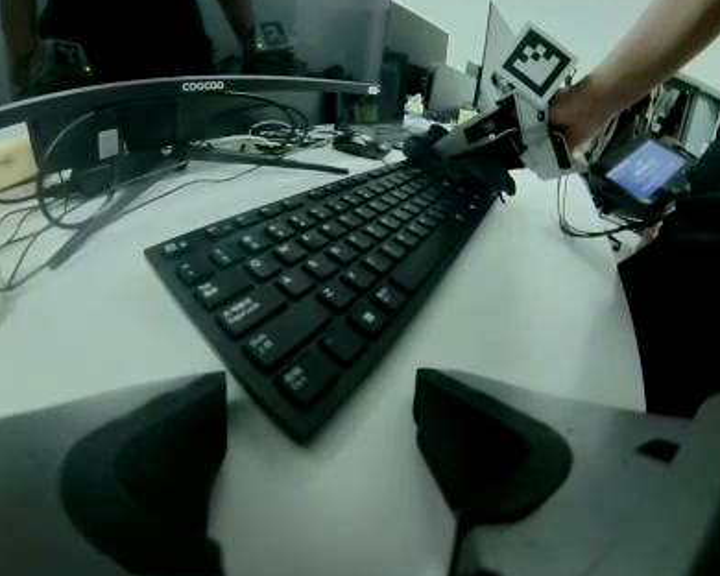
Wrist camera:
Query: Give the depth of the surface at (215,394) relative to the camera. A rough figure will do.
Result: 70 millimeters.
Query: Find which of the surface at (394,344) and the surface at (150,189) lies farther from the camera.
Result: The surface at (150,189).
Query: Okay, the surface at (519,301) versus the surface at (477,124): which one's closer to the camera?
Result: The surface at (519,301).
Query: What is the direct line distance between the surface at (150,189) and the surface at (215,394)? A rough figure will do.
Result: 278 millimeters.
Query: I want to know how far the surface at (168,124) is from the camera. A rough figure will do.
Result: 314 millimeters.
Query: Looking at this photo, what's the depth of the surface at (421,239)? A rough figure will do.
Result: 200 millimeters.
